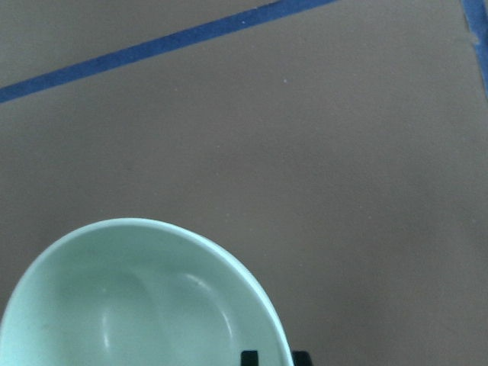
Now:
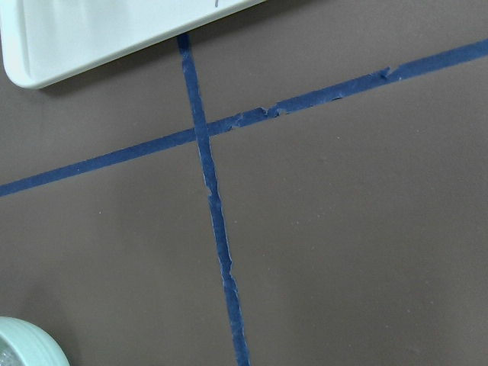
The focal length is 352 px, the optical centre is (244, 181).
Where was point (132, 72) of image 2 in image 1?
out of view
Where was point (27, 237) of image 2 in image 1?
[154, 125]
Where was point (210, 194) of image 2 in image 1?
[478, 41]
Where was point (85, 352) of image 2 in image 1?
[264, 284]
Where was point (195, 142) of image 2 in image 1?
out of view
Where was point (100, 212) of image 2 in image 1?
[284, 80]
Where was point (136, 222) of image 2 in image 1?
[350, 90]
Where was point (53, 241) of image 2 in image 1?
[203, 127]
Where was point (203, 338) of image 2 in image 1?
[475, 249]
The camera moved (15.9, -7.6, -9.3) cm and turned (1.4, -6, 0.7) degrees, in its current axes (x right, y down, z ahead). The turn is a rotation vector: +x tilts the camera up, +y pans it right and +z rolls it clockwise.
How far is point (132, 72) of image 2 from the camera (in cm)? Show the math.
Match in image 1: out of view, so can't triangulate
Depth ≈ 28.5 cm
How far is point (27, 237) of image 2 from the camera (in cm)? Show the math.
Match in image 1: (154, 125)
Lens distortion: small
With the camera's turn undone = (154, 125) rotated by (-1.4, 6, -0.7) degrees = (192, 136)
Shift in x = 192 - 27 = 165 px
Pixels from centre = 192 - 244 = -52 px
Depth = (focal length * move right - pixels from centre * move ahead) / shift = (352 * 15.9 - (-52) * (-9.3)) / 165 = (5596.8 - 483.6) / 165 = 5113.2 / 165 = 31.0 cm
